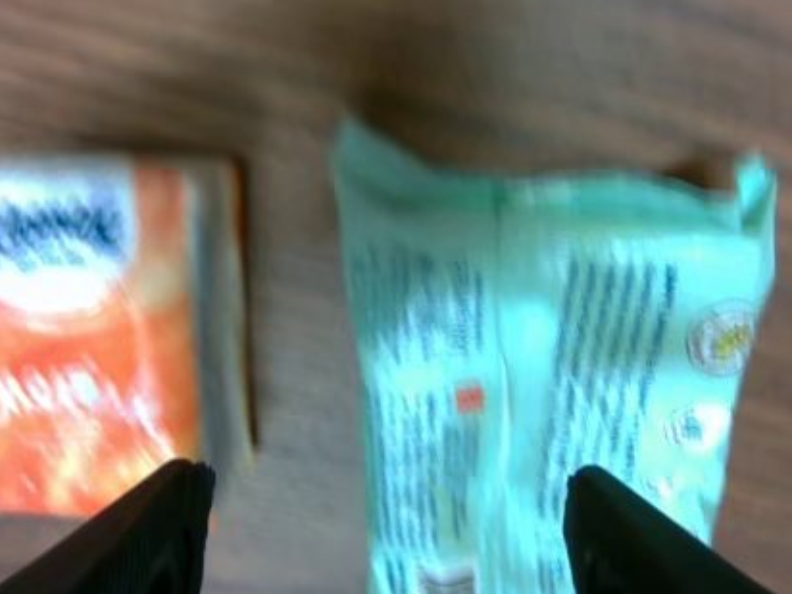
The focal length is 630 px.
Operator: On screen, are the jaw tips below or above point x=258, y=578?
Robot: In the photo, the jaw tips are above point x=258, y=578.
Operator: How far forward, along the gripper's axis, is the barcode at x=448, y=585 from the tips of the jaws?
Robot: Roughly 18 mm ahead of the tips.
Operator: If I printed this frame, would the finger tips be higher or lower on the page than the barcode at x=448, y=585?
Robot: In the frame, the finger tips appear higher than the barcode at x=448, y=585.
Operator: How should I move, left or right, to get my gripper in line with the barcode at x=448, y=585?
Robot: I'd say right.
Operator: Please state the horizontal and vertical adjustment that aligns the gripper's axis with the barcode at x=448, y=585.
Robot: Shift 12 mm to the right and 43 mm down.
